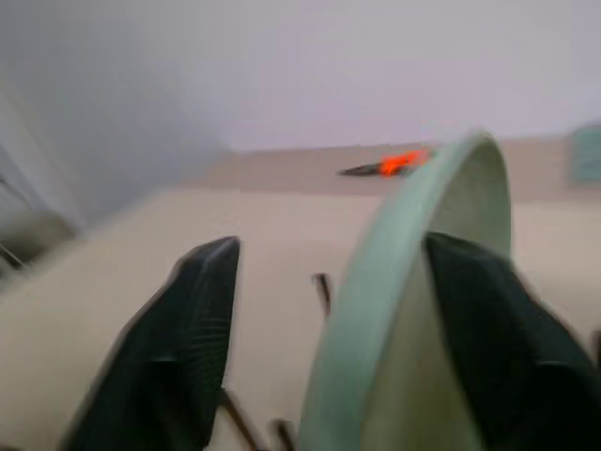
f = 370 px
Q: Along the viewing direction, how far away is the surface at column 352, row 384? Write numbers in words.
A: Seven centimetres
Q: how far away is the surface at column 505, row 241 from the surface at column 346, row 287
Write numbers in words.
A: Twelve centimetres
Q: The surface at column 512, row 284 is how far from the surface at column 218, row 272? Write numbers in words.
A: Six centimetres
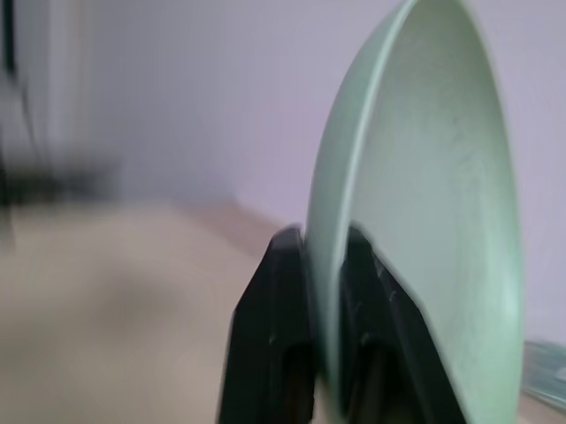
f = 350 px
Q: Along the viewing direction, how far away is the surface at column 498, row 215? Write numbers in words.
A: Nineteen centimetres
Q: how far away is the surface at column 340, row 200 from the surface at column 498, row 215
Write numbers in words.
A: Seventeen centimetres
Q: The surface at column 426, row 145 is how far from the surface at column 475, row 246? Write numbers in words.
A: Seven centimetres
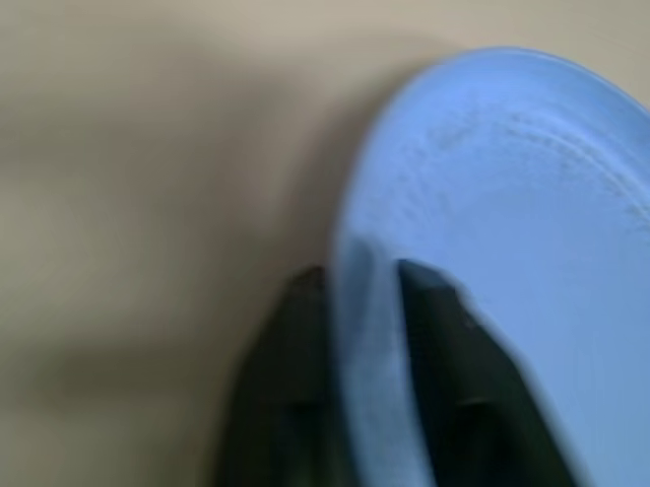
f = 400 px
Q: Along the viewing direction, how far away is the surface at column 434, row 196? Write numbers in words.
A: Thirteen centimetres
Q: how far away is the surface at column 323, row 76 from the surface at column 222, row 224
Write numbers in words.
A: Seven centimetres
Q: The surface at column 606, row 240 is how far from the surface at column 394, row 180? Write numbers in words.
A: Eleven centimetres
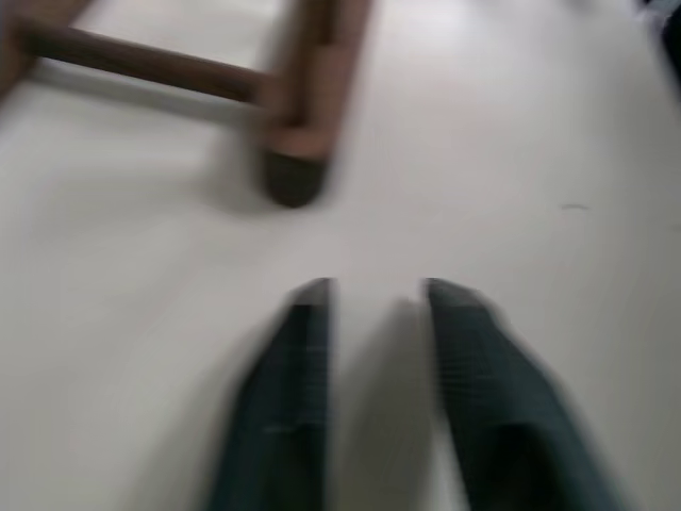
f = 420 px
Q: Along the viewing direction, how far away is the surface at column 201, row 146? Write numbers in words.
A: Twelve centimetres
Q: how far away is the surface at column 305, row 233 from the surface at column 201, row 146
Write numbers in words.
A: Four centimetres
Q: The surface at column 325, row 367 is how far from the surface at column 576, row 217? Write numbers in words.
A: Ten centimetres
